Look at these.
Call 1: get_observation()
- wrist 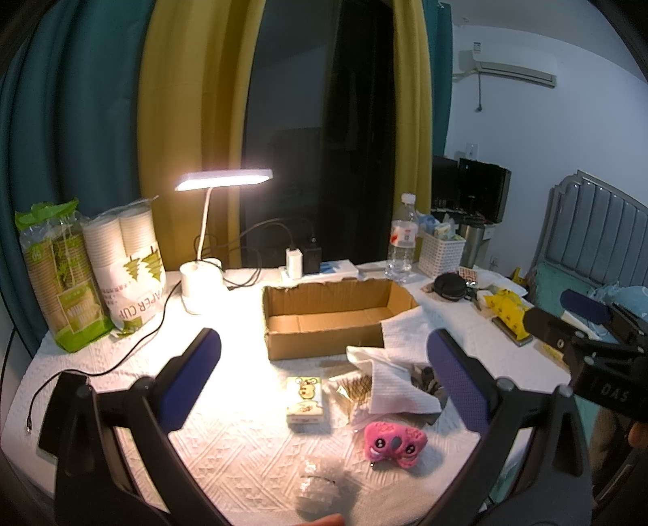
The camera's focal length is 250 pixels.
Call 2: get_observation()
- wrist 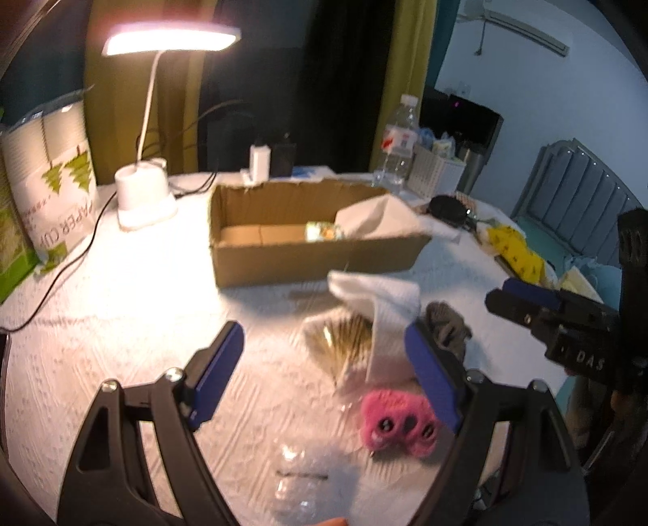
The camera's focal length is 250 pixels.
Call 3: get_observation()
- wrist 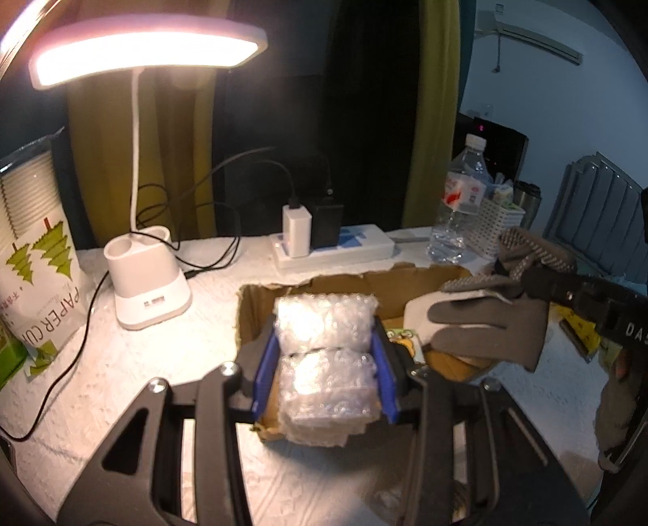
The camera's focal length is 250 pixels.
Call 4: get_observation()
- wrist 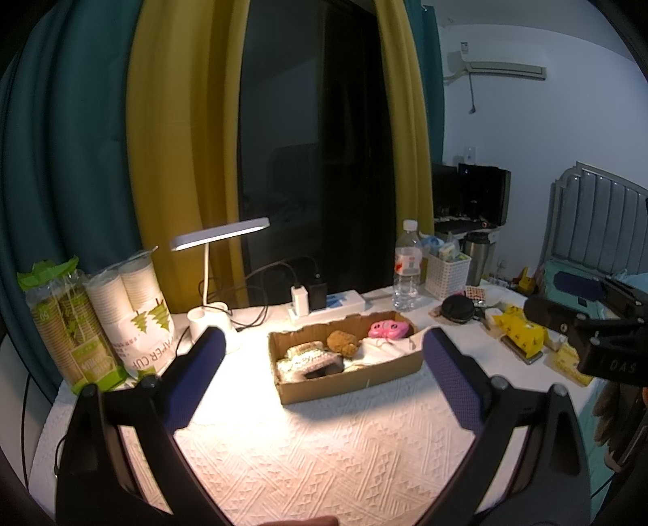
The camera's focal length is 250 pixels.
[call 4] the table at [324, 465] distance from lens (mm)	247
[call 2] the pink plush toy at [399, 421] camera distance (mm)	151
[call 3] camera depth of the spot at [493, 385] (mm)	61
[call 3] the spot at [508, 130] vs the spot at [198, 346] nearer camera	spot at [198, 346]
